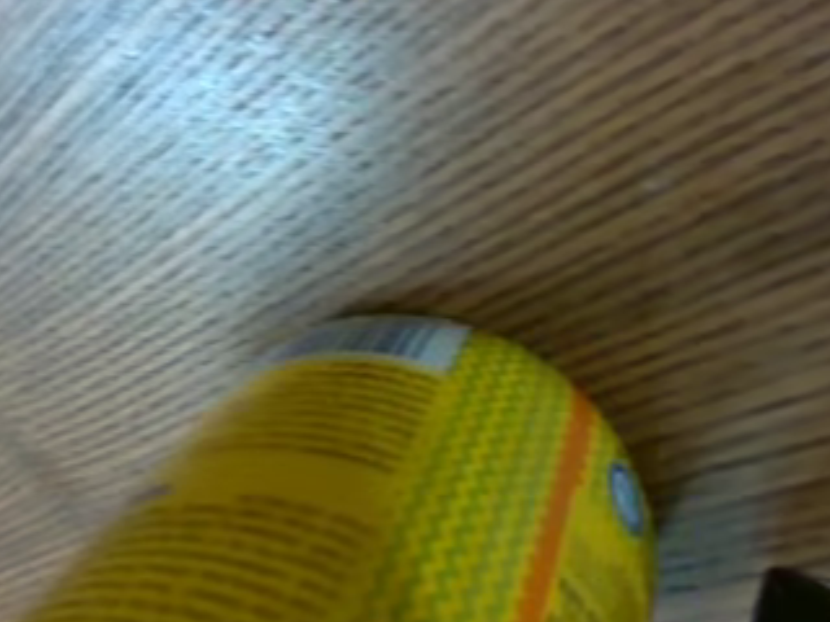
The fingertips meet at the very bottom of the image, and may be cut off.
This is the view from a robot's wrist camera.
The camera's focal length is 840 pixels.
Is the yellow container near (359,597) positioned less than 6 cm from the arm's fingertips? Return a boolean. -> True
